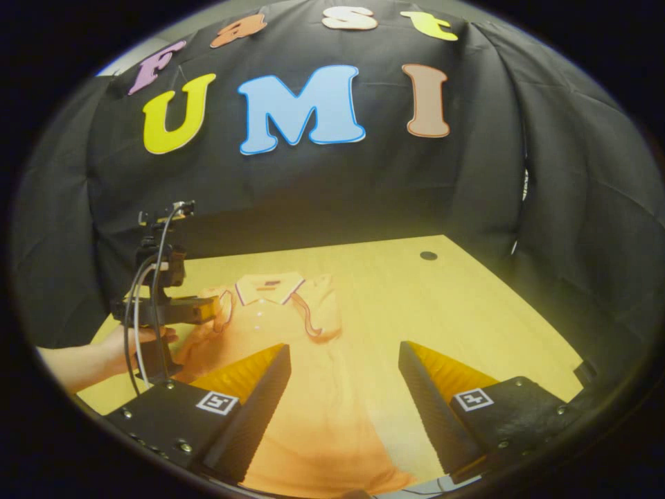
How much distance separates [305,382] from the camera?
275 millimetres

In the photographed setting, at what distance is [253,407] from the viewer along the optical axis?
0.222 feet

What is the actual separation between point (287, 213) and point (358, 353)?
0.468m

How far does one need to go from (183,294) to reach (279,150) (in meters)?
0.509

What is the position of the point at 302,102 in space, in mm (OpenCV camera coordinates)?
(-87, -454, 472)

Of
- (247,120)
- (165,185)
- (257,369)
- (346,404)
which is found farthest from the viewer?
(165,185)

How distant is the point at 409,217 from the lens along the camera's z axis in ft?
2.212

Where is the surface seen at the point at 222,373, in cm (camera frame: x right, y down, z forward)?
(-6.2, 7.6, 9.2)

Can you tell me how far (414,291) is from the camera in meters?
0.464

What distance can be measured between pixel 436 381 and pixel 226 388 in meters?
0.105

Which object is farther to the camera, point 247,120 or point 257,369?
point 247,120

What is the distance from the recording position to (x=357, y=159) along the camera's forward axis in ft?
1.847

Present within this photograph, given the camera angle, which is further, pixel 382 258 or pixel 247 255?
pixel 247 255

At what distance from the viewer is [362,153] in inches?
21.82

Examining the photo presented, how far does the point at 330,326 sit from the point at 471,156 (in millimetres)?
694

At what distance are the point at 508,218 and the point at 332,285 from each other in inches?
26.76

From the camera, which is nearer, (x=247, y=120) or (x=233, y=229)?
(x=247, y=120)

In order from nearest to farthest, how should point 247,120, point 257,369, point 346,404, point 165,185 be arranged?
point 257,369, point 346,404, point 247,120, point 165,185

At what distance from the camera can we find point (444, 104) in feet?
1.535

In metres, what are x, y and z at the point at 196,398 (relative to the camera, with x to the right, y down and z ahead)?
(-0.058, 0.069, 0.057)

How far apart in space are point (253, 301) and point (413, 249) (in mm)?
480

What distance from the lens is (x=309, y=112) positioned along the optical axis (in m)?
0.488

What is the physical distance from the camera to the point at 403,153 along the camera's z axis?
560 millimetres
